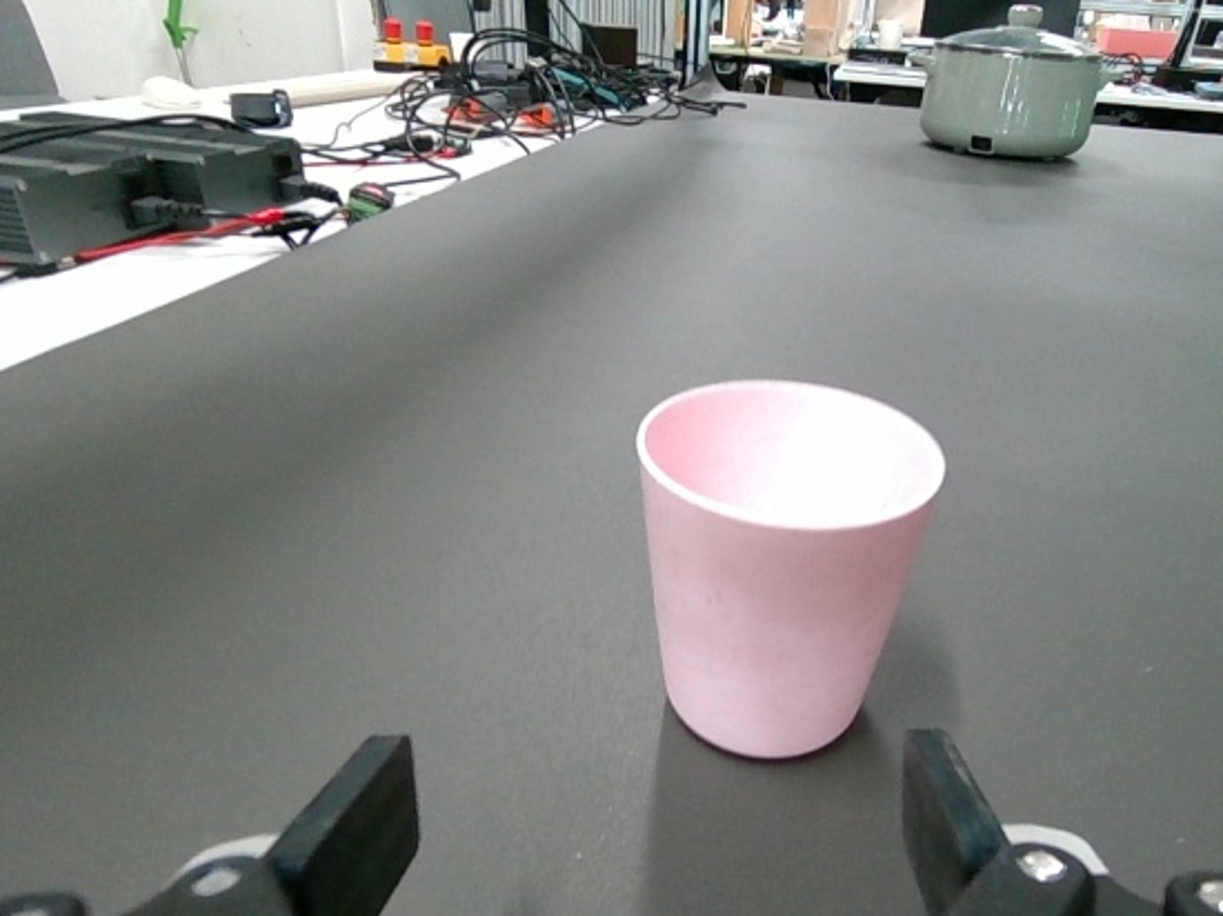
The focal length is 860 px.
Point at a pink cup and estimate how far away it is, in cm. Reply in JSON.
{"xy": [788, 492], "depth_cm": 24.6}
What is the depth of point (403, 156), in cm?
98.7
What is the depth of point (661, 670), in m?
0.260
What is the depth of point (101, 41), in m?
2.404
